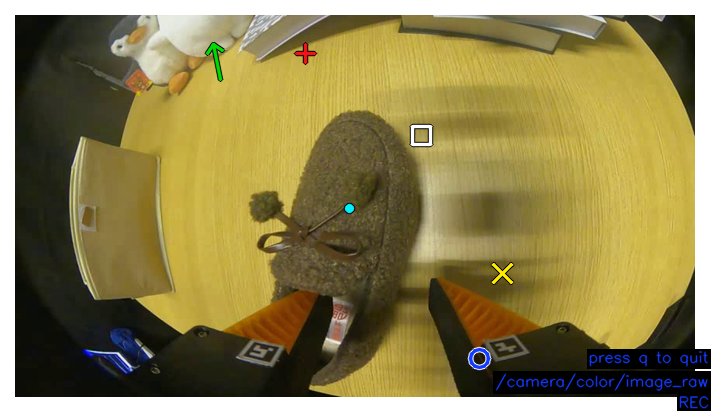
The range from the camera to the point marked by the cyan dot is 14.6 centimetres.
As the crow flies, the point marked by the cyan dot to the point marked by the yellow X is 13.7 centimetres.
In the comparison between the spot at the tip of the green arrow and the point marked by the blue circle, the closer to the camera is the point marked by the blue circle.
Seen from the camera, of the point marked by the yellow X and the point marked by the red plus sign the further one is the point marked by the red plus sign.
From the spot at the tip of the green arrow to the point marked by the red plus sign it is 20.0 centimetres.
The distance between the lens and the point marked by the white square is 19.8 centimetres.
